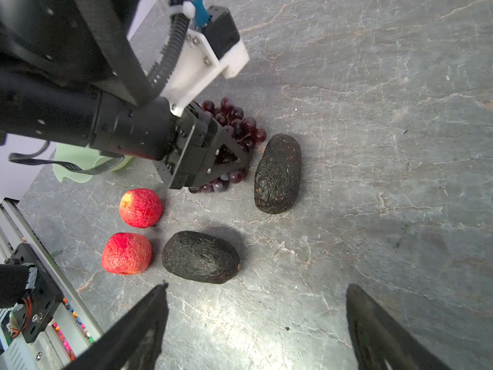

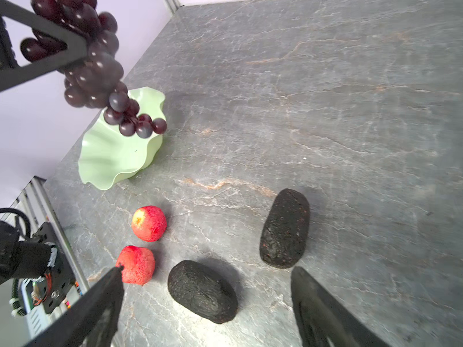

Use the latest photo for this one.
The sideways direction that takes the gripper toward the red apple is left.
